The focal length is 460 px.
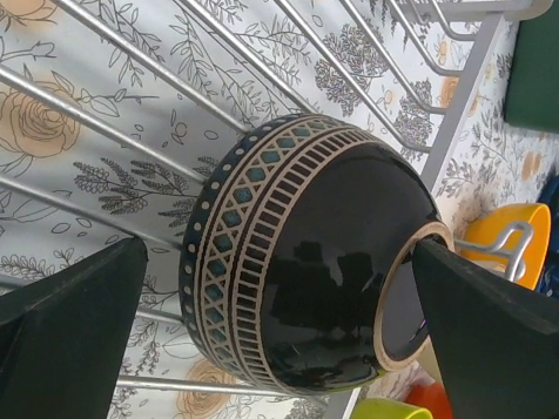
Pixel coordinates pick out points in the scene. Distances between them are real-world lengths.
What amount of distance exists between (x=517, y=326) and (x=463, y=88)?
0.611 ft

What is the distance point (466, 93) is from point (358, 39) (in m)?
0.072

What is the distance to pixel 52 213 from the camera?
0.166m

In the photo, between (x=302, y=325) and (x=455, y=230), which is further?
(x=455, y=230)

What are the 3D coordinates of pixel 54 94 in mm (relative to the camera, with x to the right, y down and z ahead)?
(-77, -39, 156)

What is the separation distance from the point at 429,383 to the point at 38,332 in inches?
18.54

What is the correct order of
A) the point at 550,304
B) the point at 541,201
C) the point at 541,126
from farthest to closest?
1. the point at 541,201
2. the point at 541,126
3. the point at 550,304

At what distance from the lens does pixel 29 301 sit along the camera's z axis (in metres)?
0.093

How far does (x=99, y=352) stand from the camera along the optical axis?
117 mm

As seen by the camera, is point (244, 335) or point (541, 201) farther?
point (541, 201)

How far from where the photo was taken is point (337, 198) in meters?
0.142

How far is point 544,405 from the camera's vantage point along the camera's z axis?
75 millimetres

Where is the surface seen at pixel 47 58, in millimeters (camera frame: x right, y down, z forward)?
(-78, -51, 152)

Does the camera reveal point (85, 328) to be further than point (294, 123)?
No

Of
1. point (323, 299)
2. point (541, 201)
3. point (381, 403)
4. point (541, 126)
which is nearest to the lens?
point (323, 299)

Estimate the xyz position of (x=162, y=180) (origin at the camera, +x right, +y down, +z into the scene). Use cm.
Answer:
(-5.0, -1.3, 19.6)

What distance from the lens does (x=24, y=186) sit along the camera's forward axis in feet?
0.514

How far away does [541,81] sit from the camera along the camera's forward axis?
429mm

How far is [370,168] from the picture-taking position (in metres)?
0.152

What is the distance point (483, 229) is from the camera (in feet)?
1.462

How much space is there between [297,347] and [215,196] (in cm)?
5.4

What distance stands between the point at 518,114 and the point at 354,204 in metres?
0.387

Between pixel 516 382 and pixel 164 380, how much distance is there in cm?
17.8
